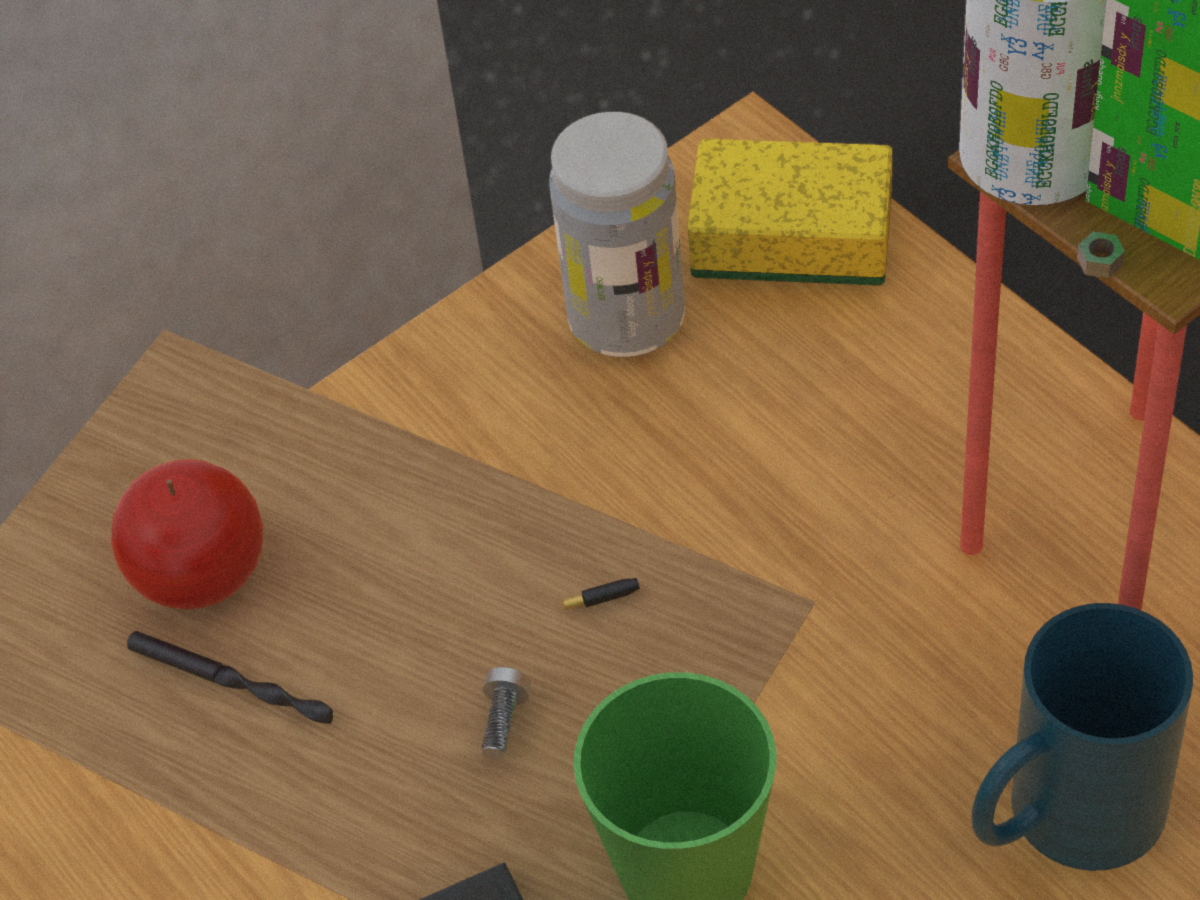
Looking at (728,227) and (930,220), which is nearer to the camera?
(728,227)

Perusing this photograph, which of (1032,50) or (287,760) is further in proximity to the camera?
(287,760)

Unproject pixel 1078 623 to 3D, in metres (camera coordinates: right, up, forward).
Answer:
(0.213, -0.077, 1.166)

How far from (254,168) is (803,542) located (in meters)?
0.651

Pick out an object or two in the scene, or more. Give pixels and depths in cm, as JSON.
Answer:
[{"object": "nut", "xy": [1102, 246], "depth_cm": 105.3}, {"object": "mug", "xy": [1078, 773], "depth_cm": 114.1}]

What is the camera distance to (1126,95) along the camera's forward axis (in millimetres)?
1012

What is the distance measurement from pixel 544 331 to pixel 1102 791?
1.417 ft

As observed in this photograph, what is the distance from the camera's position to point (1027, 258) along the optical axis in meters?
2.241

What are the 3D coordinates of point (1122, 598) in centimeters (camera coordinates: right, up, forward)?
(24.3, -6.9, 121.5)

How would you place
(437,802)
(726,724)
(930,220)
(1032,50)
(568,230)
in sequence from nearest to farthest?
(1032,50), (726,724), (437,802), (568,230), (930,220)

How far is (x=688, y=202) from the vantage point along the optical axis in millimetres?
1476

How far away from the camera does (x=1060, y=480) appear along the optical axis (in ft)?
4.399

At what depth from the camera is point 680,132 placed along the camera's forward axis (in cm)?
236.2

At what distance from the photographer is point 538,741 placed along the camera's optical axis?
127.1 centimetres

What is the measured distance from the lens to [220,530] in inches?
50.70

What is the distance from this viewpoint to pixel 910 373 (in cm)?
139.0

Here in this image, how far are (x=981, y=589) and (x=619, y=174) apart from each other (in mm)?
275

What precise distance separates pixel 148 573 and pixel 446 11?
1.286 m
